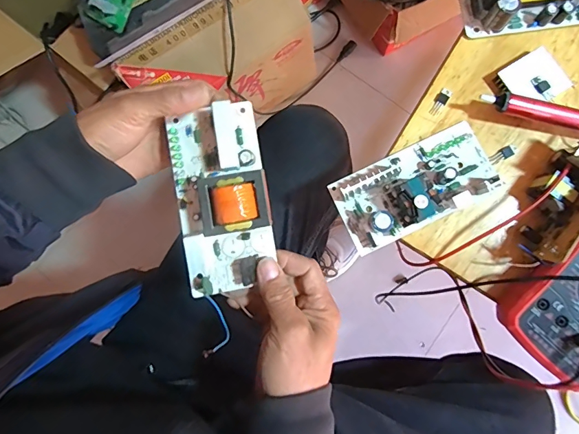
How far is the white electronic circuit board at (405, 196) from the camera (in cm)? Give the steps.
Edge pixels: (343, 222), (486, 153)
Actual span ≈ 14.1 cm
Span in the image = √((486 - 343)² + (222 - 153)²) = 159 px
Focal length ≈ 410 px
Distance = focal length × actual span / span in the image = 410 × 14.1 / 159 = 36.4 cm
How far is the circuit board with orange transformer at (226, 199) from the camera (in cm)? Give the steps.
Edge pixels: (214, 101), (243, 293)
Actual span ≈ 16.8 cm
Span in the image = √((243 - 214)² + (293 - 101)²) = 194 px
Distance = focal length × actual span / span in the image = 410 × 16.8 / 194 = 35.5 cm
